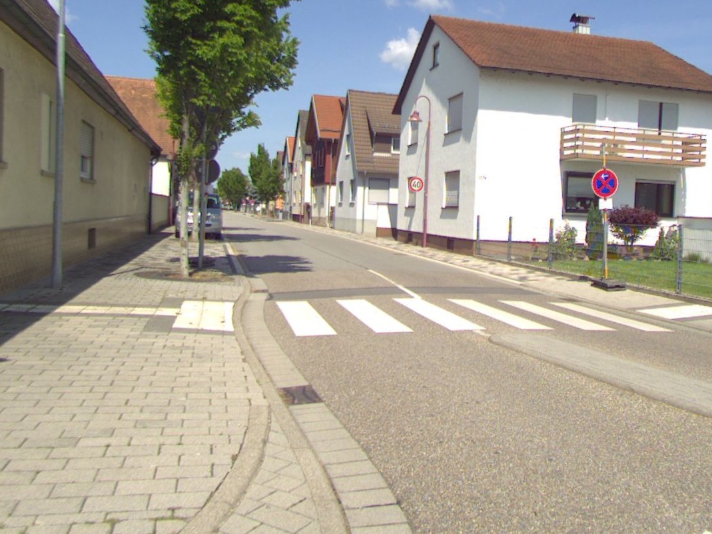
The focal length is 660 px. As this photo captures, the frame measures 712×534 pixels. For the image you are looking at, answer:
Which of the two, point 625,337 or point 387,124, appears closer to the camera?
point 625,337

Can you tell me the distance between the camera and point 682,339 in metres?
8.33

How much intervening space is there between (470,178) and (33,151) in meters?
14.7

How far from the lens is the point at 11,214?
10.1m

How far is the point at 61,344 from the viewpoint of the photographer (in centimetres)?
680

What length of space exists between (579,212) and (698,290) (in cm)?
1065

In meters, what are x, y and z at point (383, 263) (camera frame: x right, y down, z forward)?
(0.81, -0.10, 18.48)

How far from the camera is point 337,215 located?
4734cm

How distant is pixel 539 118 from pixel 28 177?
16.6m

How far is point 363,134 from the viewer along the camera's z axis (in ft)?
137

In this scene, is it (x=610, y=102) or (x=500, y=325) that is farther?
(x=610, y=102)

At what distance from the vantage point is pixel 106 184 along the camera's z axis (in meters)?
18.3

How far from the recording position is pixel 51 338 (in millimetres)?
7010

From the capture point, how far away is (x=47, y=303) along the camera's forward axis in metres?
9.20

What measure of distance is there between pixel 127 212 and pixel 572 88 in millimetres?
15799

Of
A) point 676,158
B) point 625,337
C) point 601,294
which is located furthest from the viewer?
point 676,158

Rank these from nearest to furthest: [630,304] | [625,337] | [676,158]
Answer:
[625,337], [630,304], [676,158]

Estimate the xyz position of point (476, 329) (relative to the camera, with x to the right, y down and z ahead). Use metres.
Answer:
(1.54, 0.76, 8.35)

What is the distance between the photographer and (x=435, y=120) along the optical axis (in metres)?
26.3

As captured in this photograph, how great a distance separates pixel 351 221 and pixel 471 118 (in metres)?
20.6

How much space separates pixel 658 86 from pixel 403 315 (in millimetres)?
18352

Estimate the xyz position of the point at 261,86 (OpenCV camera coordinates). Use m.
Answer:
(-3.86, -7.19, 27.27)

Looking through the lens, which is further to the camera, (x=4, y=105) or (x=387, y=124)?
(x=387, y=124)
